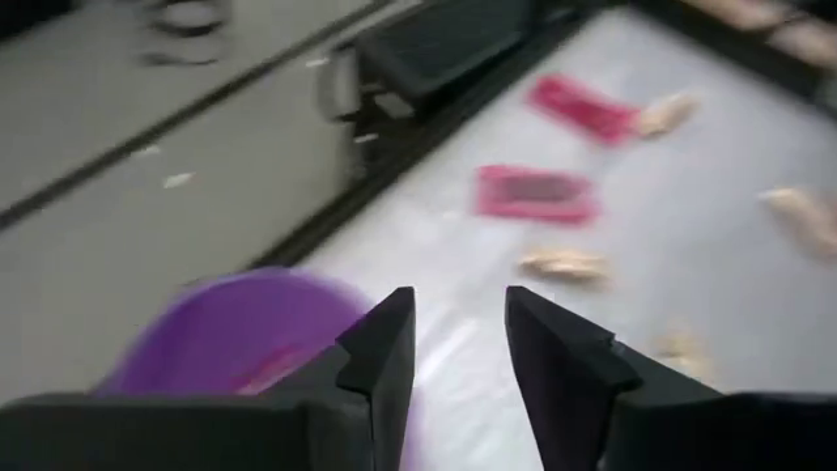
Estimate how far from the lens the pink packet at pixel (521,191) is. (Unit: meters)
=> 0.406
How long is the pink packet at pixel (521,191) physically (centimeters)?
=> 11.4
